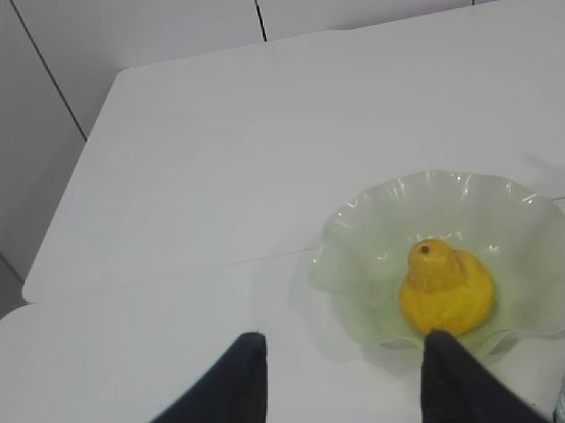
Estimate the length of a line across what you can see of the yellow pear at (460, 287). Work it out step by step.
Physical size ≈ 7.0 cm
Edge pixels: (401, 284), (494, 290)
Size in pixels = √((494 − 401)² + (290 − 284)²) = 93 px
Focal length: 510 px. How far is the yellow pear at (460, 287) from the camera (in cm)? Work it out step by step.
Depth = focal length × physical size ÷ size in pixels = 510 × 7.0 ÷ 93 = 38.4 cm
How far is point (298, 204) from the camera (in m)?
0.583
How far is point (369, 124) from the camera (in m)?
0.695
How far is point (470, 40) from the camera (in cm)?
84.8
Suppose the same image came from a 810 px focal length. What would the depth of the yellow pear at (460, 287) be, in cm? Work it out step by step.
Depth = focal length × physical size ÷ size in pixels = 810 × 7.0 ÷ 93 = 61.0 cm
